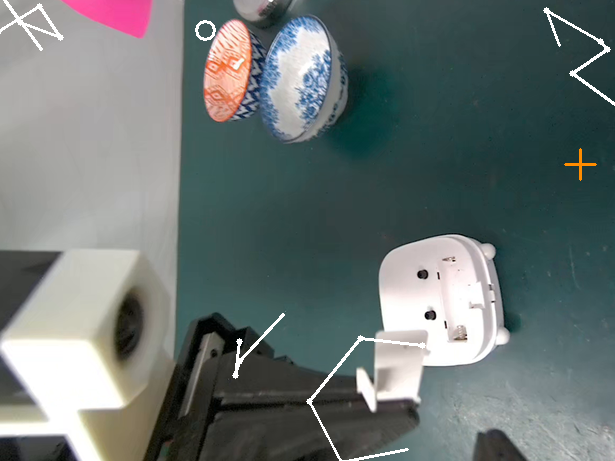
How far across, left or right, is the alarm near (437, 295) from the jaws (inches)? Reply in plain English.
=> 2.1 inches to the right, approximately.
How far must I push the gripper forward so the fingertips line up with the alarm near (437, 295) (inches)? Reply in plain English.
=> About 6.6 inches.
